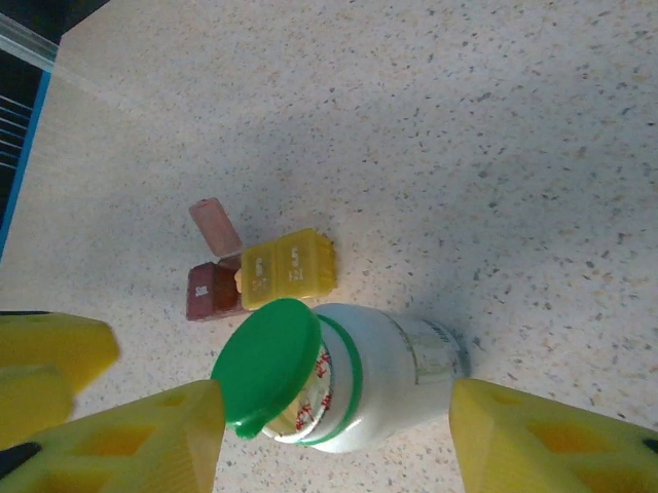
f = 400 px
With respect to the gripper, is the tiny yellow square box at <288, 269> located on the left or on the right? left
Is the robot's tool lined up with the cap at <269, 362>, allowing 0.7cm of error? (Y/N) N
I need to line up with the tiny dark red square box at <211, 293>. How far sideways in cm? left: 8.3
fingertips to the tiny yellow square box at <288, 269>, forward component along the gripper's axis only in cm? Just the number. 13.8
How far forward of the tool tip is the cap at <269, 362>, along the tool axis in cm? Just the number. 1.6
